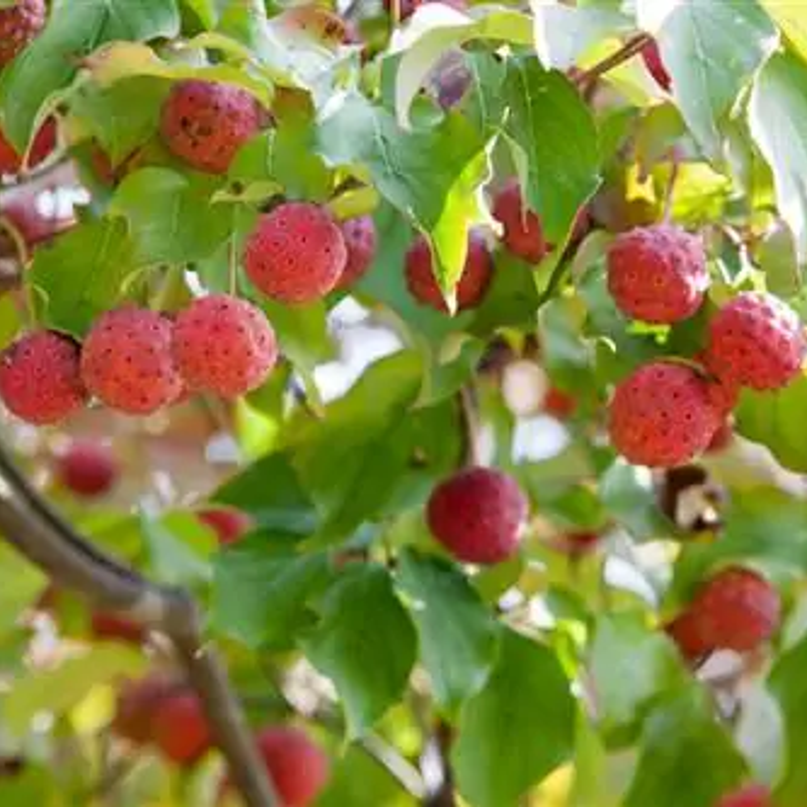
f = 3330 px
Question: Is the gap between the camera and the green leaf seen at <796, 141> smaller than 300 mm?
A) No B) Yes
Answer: A) No

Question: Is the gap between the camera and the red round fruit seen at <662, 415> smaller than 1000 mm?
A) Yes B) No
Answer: A) Yes

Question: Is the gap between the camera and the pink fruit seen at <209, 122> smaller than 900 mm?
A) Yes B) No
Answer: A) Yes

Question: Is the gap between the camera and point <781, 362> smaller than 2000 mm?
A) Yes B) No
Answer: A) Yes

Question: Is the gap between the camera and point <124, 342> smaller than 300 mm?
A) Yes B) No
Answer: B) No

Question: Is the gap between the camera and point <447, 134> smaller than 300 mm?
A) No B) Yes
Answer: A) No

